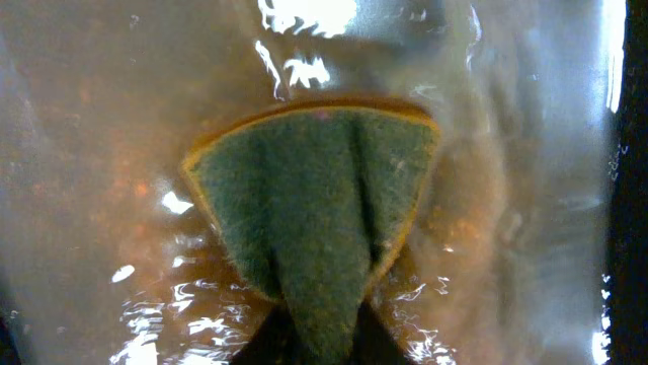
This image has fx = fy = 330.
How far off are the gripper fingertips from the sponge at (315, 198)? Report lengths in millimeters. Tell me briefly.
The sponge at (315, 198) is located 35 mm from the end effector's fingertips.

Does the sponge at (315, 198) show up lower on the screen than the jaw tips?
No.

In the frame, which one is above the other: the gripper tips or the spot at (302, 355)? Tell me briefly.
In the frame, the gripper tips are above the spot at (302, 355).

